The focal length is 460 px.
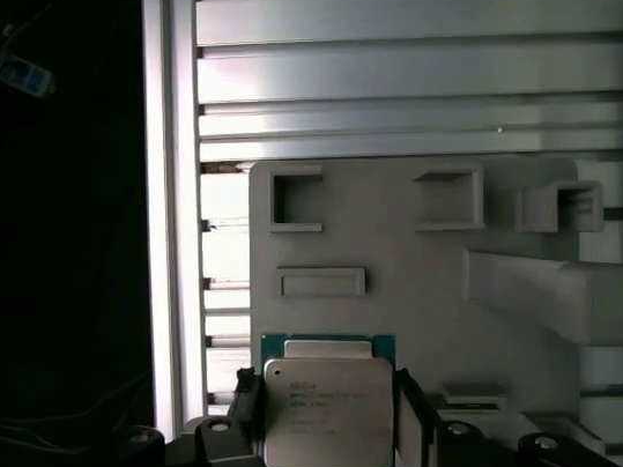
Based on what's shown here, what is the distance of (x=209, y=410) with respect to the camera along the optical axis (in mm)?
311

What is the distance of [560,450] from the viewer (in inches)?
4.16

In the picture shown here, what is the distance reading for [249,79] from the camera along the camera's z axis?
31.1 cm

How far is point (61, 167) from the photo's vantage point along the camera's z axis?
111.0 centimetres

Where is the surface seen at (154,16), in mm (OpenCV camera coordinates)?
(-108, -149, 308)

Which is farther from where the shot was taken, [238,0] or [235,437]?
[238,0]

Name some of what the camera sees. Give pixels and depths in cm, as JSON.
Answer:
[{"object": "grey fixture plate", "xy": [410, 282], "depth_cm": 30.5}, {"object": "cpu", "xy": [326, 408], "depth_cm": 15.0}]

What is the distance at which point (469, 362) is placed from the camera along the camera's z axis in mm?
307

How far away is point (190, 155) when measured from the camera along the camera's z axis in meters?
0.311

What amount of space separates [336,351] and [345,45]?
8.99 inches

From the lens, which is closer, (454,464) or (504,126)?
(454,464)

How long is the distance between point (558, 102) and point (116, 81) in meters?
1.071

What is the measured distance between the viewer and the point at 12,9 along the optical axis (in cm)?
110.6

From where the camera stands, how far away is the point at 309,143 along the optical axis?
312mm

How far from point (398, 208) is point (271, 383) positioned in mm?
182

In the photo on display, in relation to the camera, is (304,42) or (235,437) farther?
(304,42)

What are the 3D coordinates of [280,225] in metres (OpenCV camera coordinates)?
(-0.018, -0.004, 0.267)

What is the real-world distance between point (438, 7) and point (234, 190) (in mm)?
186
